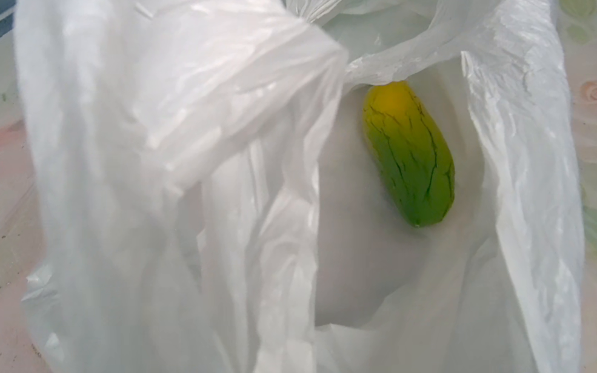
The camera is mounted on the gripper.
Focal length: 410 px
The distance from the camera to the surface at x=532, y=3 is 17.6 centimetres.
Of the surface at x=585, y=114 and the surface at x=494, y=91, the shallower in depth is the surface at x=494, y=91.
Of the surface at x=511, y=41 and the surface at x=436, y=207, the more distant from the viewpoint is the surface at x=436, y=207.
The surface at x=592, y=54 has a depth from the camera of 38.8 centimetres.
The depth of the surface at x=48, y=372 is 29.0 centimetres.
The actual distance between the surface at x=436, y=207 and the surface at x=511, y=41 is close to 14.0 centimetres.
